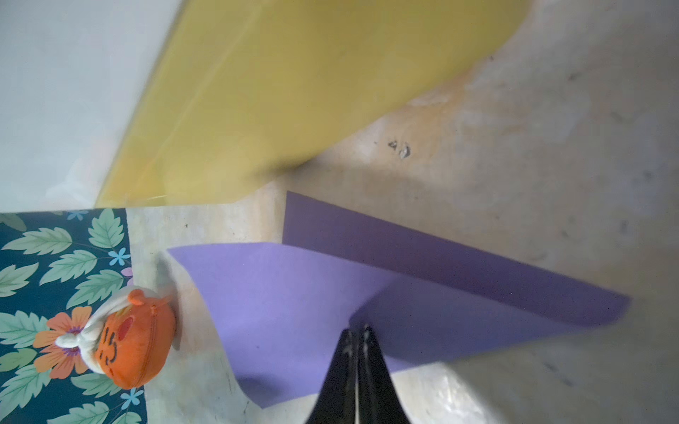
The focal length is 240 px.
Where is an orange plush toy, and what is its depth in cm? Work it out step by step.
Pixel: (123, 340)
Endpoints: (101, 306), (155, 375)
Size in pixels = sqrt((155 - 101)^2 + (375 - 306)^2) = 88 px
Actual size ≈ 9.3 cm
Depth = focal length * actual size / size in pixels = 240 * 9.3 / 88 = 25.4 cm
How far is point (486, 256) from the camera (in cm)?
8.2
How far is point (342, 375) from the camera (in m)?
0.069
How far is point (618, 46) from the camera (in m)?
0.063
